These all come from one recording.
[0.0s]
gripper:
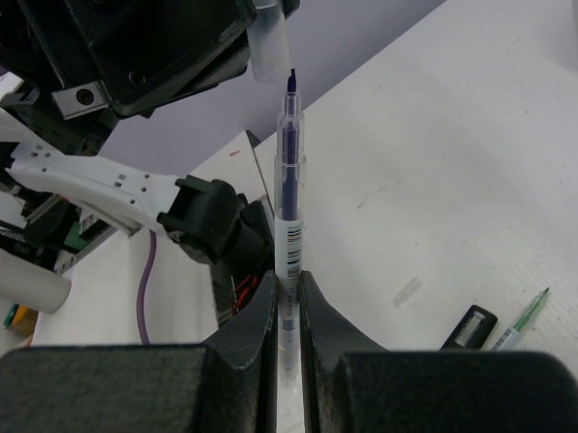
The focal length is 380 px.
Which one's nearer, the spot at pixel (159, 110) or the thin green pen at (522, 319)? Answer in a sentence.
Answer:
The thin green pen at (522, 319) sits closer.
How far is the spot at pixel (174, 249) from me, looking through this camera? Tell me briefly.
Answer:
About 0.662 meters.
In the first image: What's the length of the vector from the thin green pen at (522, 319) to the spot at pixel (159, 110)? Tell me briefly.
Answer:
Looks like 0.604 meters.
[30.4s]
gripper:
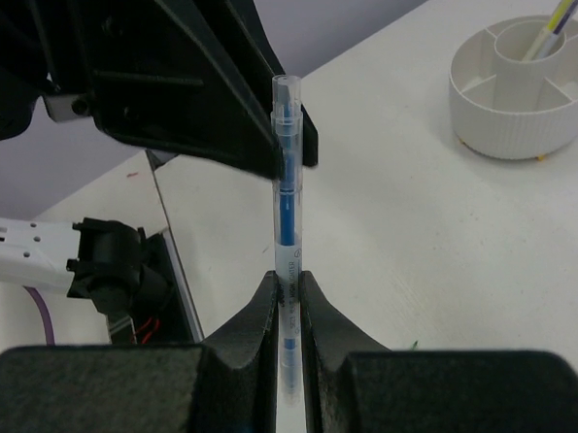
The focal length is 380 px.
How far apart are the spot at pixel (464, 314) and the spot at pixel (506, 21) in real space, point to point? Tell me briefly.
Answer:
About 0.333 meters apart.
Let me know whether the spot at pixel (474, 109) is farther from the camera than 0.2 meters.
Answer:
Yes
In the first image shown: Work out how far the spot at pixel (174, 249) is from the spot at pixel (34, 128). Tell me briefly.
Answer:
Estimated: 0.415 meters.
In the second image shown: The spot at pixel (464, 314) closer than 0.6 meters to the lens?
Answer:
Yes
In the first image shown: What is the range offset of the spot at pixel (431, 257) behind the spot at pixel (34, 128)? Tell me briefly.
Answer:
Estimated 0.123 meters.
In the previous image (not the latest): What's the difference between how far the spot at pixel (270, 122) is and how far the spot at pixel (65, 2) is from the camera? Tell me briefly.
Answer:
Around 0.591 meters, I think.
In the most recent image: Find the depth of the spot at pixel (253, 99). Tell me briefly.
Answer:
Approximately 0.114 meters.
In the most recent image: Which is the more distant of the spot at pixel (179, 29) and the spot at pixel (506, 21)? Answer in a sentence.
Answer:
The spot at pixel (506, 21) is further.
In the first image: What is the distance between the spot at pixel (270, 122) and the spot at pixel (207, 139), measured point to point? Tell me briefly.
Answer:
~0.122 meters
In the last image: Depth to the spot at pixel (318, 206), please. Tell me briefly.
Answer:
Roughly 0.509 meters from the viewpoint.
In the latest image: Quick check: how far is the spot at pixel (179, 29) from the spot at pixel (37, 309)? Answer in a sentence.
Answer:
The distance is about 0.619 meters.
